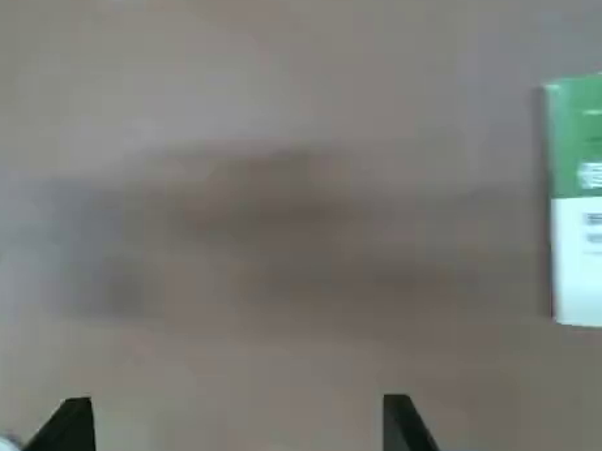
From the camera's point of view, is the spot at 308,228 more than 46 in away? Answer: no
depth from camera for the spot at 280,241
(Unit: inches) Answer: 27.1
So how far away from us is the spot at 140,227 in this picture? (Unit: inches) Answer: 31.5
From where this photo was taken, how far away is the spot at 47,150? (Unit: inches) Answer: 34.1
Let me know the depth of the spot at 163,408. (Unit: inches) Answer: 33.2
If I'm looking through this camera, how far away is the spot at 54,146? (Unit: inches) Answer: 33.8
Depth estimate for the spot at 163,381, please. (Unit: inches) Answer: 32.8
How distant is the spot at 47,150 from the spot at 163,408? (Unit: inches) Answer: 19.5
